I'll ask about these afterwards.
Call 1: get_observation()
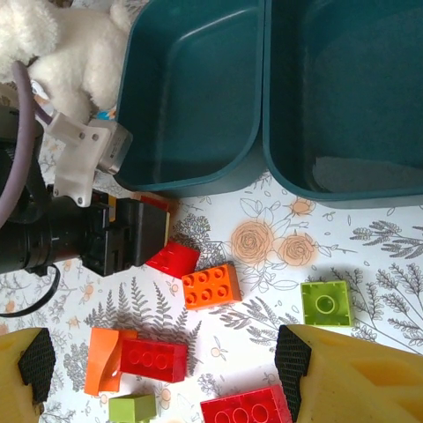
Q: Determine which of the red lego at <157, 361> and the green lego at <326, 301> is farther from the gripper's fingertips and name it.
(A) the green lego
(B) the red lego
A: (B)
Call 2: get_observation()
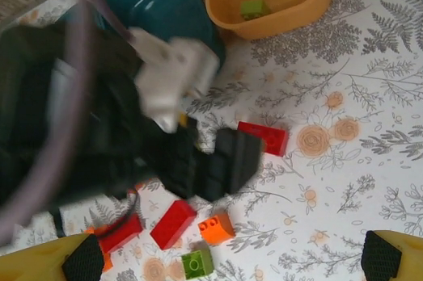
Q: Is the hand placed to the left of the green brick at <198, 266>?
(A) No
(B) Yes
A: (A)
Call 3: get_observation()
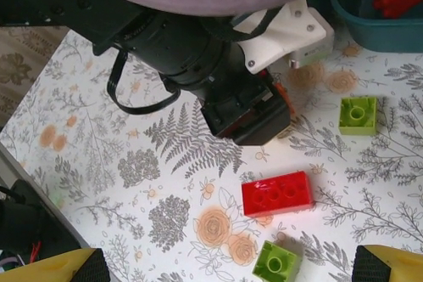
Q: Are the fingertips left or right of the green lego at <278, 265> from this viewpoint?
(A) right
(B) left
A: (B)
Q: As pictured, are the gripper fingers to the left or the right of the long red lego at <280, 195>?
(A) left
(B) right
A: (A)
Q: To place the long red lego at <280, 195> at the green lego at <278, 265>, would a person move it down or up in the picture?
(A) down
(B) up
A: (A)
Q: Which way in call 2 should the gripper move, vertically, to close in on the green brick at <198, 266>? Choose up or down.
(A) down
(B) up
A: (A)
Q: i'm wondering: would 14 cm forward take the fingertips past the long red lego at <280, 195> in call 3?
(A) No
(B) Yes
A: (A)
